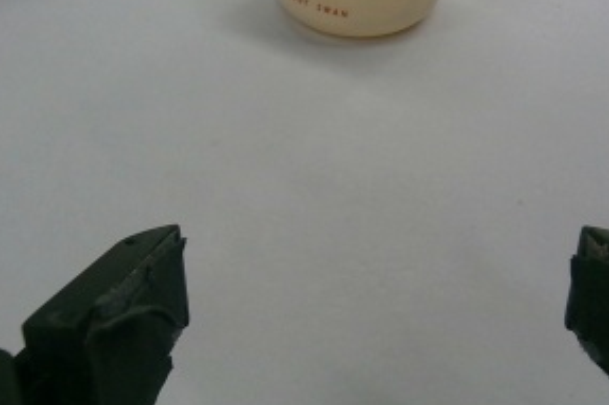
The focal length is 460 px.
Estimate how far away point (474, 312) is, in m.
0.175
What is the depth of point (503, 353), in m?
0.167
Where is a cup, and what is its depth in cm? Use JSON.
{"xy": [359, 5], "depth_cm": 24.6}
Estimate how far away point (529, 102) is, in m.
0.242
